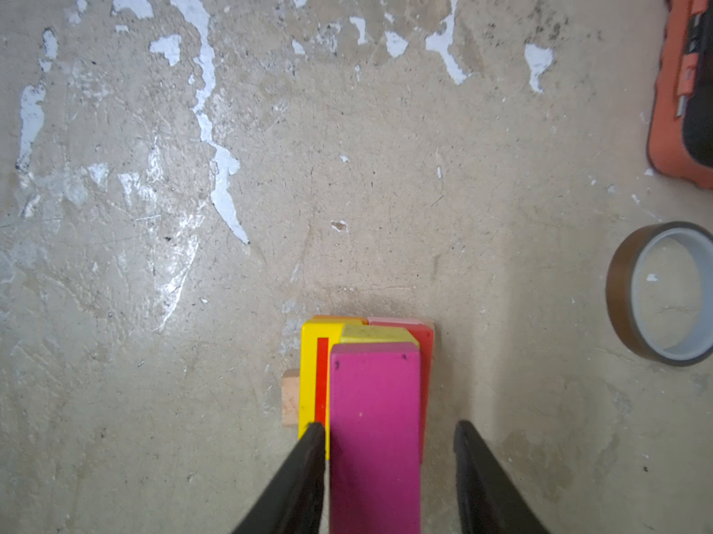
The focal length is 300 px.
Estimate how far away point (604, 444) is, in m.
0.21
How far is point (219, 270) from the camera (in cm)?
17.0
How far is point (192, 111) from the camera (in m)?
0.17
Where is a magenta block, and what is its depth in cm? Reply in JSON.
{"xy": [375, 369], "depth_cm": 9.3}
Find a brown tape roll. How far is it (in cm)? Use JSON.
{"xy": [699, 343], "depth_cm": 21.3}
